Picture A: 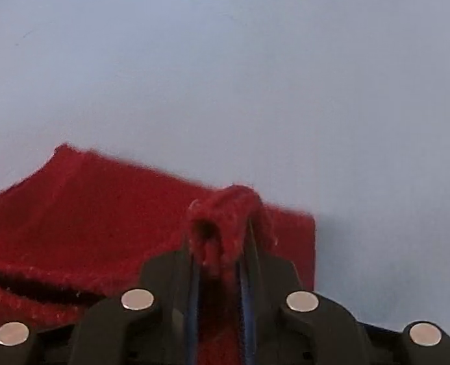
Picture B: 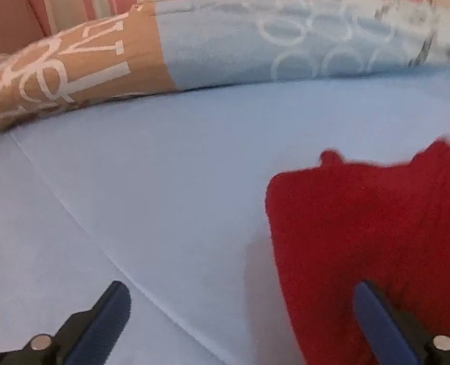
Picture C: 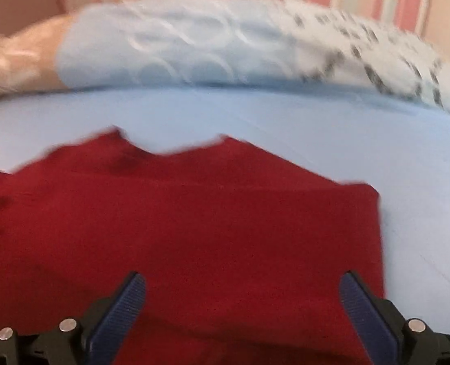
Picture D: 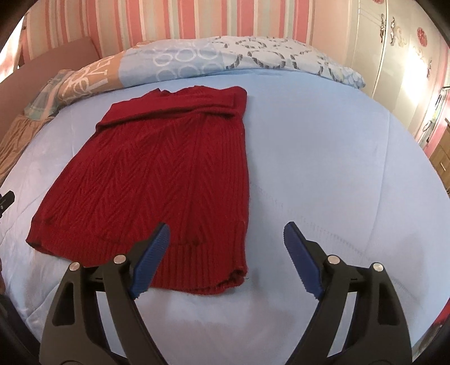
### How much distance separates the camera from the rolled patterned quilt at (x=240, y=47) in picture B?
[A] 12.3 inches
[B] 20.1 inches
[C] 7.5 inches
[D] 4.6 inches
[B] 20.1 inches

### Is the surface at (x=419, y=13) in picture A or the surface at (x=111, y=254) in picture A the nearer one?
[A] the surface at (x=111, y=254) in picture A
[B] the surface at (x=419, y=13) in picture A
[A] the surface at (x=111, y=254) in picture A

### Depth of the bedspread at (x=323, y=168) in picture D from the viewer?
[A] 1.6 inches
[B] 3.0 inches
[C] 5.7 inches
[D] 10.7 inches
[D] 10.7 inches

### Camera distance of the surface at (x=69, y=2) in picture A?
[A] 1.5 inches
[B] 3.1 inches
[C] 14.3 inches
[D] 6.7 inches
[C] 14.3 inches

